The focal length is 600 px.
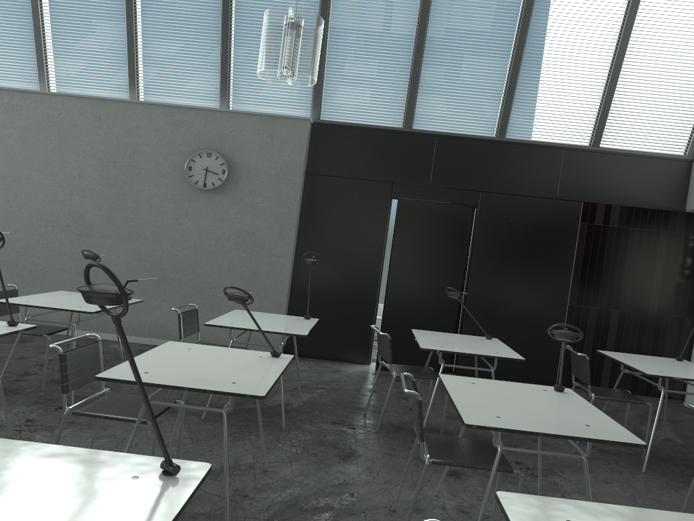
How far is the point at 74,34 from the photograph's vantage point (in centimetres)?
634

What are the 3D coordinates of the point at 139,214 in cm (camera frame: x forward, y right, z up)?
(631, -218, 49)

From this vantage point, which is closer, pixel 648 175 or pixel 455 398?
pixel 455 398

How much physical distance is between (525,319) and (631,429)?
1.66 metres

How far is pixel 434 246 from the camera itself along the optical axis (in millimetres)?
6346

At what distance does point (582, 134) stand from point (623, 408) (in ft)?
9.19

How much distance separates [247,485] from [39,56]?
5439mm

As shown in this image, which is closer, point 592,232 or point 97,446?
point 97,446

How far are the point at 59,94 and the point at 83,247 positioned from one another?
1.63 m

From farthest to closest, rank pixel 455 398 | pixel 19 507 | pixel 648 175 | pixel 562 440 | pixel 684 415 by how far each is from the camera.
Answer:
1. pixel 648 175
2. pixel 684 415
3. pixel 562 440
4. pixel 455 398
5. pixel 19 507

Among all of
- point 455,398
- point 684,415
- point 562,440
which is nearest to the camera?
point 455,398

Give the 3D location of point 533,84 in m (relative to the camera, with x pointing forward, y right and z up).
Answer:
(6.19, 1.92, 1.81)

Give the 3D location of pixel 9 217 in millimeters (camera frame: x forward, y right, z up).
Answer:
(6362, -3569, 456)

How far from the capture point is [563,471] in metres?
3.83

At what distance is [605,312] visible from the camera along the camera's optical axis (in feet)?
20.9

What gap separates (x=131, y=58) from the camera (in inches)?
250

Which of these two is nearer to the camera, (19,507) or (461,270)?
(19,507)

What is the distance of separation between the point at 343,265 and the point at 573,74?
10.1 ft

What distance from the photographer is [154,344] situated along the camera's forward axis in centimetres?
635

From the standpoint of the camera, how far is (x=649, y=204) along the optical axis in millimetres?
6311

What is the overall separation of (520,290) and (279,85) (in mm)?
3366

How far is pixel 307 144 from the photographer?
633 cm

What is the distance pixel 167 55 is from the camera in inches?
251
